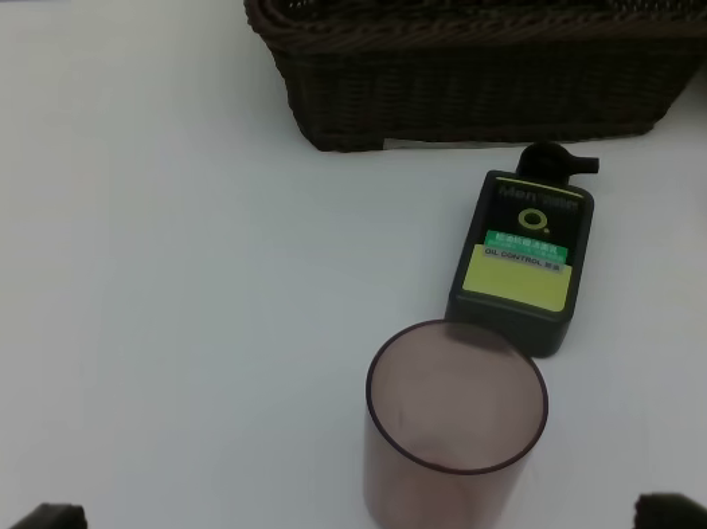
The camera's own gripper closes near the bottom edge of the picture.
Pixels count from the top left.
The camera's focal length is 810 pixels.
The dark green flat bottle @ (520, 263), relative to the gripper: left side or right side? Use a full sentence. Compared with the jaws, the dark green flat bottle @ (520, 263) is off to the right.
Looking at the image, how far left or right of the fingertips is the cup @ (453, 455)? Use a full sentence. Measured sideways from the fingers, the position of the cup @ (453, 455) is 5.4 centimeters right.
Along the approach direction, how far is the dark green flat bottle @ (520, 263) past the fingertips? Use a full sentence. The forward distance from the fingertips along the approach axis to the dark green flat bottle @ (520, 263) is 30.9 centimeters.
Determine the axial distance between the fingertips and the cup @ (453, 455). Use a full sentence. In the pointing direction, the distance still to close between the jaws and the cup @ (453, 455) is 23.4 centimeters.
